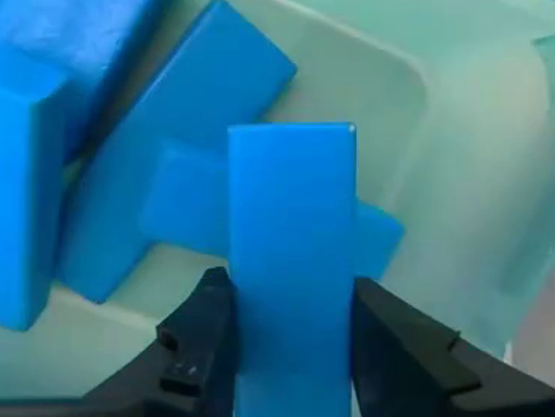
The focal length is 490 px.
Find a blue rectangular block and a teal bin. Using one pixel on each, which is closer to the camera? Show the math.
Blue rectangular block: pixel (291, 158), depth ≈ 8.8 cm
Teal bin: pixel (394, 14), depth ≈ 13.3 cm
Depths: 8.8 < 13.3
Answer: blue rectangular block
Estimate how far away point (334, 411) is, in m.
0.092
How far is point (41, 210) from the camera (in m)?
0.120
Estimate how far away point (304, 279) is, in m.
0.090
